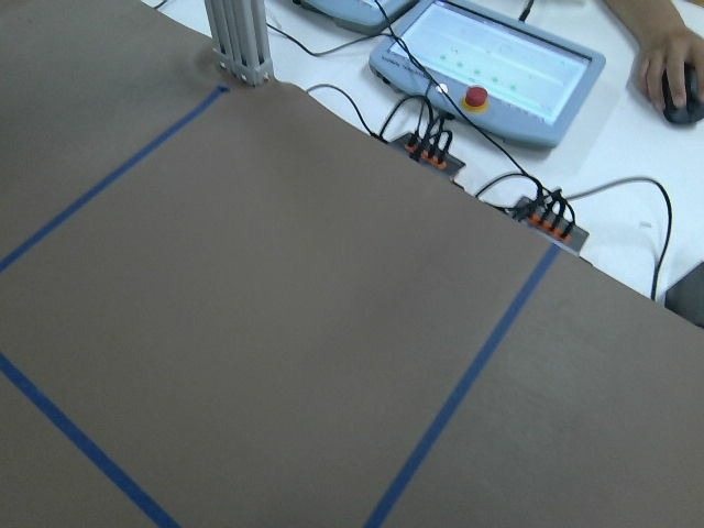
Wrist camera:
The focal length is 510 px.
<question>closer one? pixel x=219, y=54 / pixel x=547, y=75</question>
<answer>pixel x=219, y=54</answer>
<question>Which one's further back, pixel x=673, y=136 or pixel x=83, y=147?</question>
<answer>pixel x=673, y=136</answer>
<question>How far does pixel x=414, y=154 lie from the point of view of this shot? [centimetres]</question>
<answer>approximately 64.1 centimetres</answer>
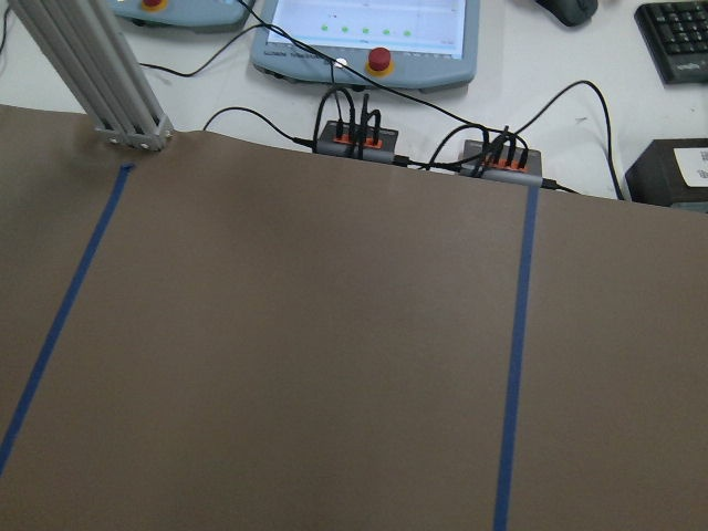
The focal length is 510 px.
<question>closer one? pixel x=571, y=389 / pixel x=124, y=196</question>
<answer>pixel x=571, y=389</answer>
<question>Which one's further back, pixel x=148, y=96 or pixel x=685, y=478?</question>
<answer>pixel x=148, y=96</answer>
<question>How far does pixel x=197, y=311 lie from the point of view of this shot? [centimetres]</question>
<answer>approximately 45.5 centimetres</answer>
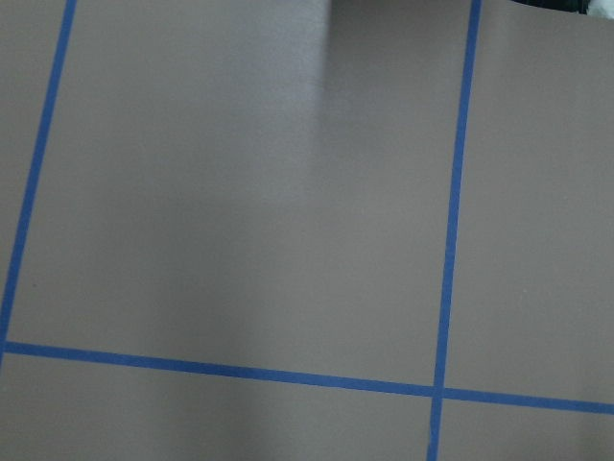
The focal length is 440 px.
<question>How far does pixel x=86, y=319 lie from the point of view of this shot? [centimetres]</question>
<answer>approximately 40.1 centimetres</answer>
